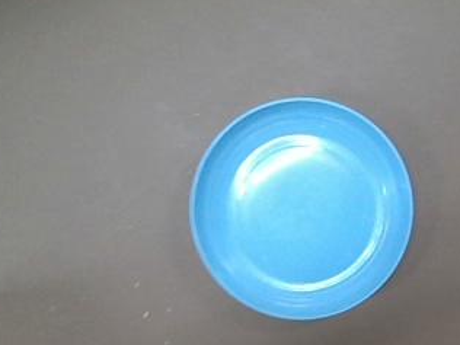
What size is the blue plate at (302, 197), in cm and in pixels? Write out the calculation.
True size ≈ 19.8 cm
Edges: (223, 287), (379, 131)
Size in the image = √((379 - 223)² + (287 - 131)²) = 221 px
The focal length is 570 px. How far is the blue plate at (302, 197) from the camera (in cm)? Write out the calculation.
Depth = focal length · true size / size in the image = 570 · 19.8 / 221 = 51.1 cm
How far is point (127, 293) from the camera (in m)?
0.539
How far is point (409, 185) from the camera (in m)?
0.498
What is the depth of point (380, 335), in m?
0.540
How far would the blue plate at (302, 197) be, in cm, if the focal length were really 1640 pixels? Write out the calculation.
Depth = focal length · true size / size in the image = 1640 · 19.8 / 221 = 146.9 cm
